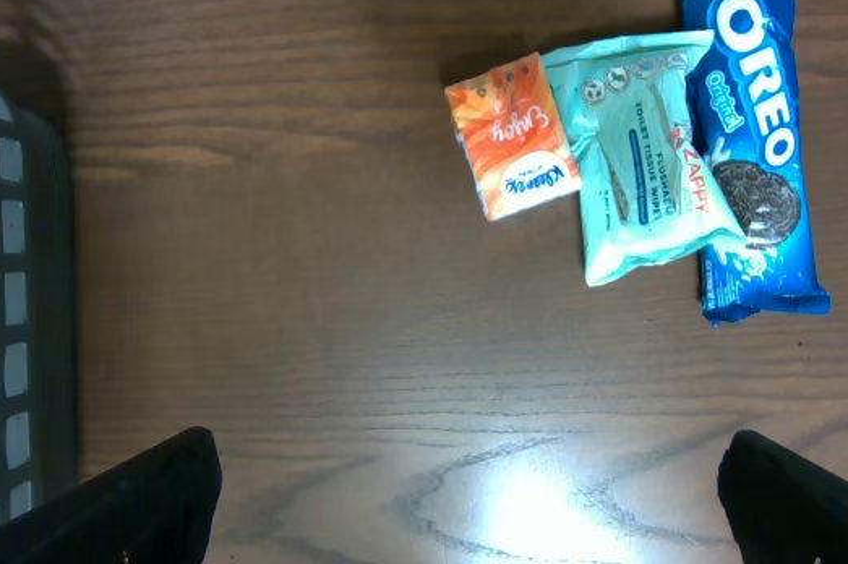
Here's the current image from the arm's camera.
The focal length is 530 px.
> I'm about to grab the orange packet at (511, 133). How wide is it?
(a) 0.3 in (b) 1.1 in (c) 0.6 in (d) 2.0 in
d
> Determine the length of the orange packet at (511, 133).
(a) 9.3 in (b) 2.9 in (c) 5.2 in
b
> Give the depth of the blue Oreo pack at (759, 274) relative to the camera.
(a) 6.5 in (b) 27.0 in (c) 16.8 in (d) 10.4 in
d
